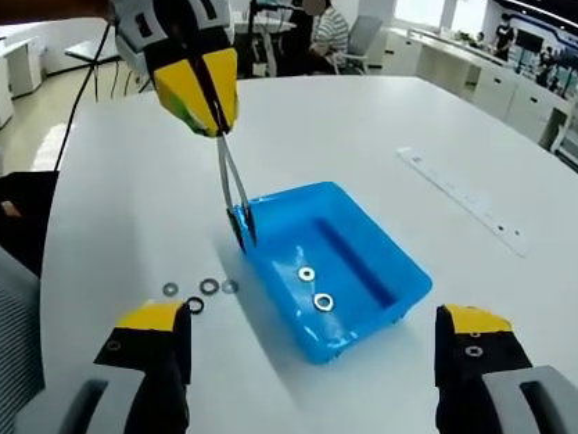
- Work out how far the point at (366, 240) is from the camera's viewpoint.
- 0.296 meters
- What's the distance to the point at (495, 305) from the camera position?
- 0.266 meters
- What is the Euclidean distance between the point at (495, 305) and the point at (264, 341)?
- 0.257 meters
